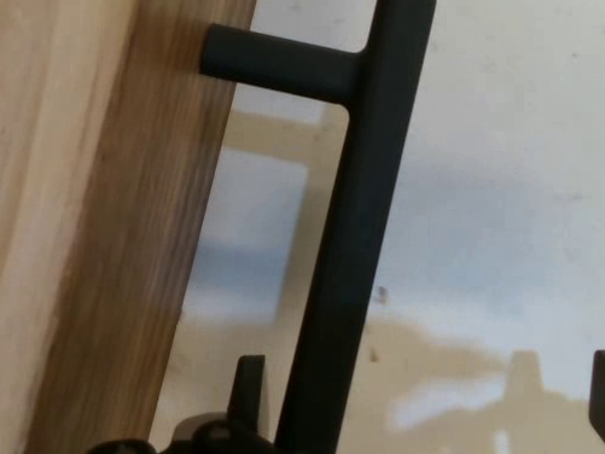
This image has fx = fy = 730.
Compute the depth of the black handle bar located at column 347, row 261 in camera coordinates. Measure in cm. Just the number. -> 16.4
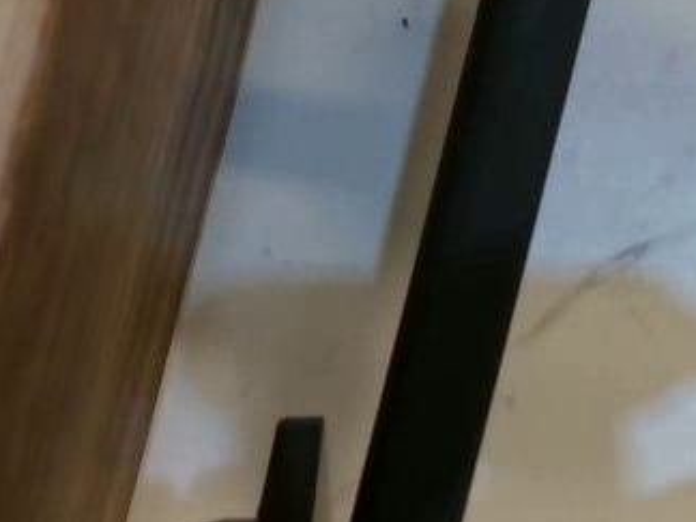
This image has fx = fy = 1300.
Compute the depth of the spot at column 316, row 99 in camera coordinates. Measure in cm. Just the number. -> 25.1
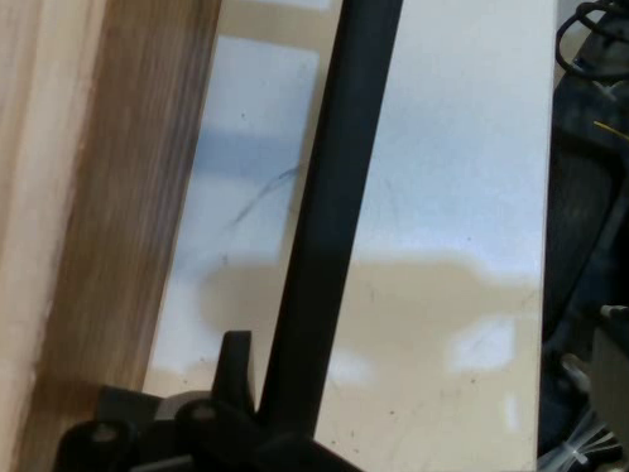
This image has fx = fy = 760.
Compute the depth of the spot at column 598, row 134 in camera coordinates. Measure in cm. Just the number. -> 67.2
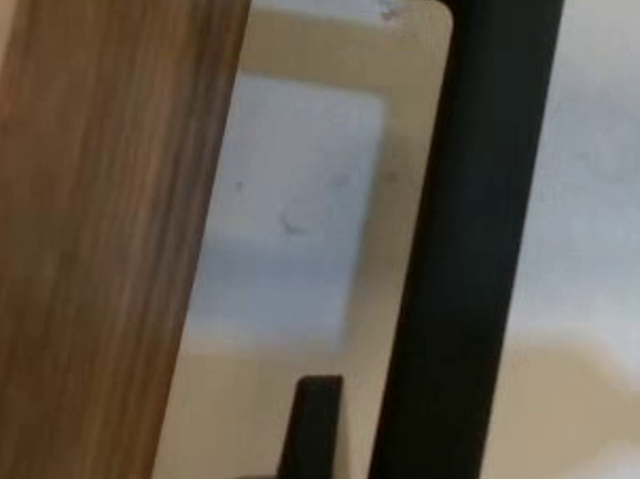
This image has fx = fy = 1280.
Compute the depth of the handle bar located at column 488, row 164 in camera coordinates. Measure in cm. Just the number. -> 17.1
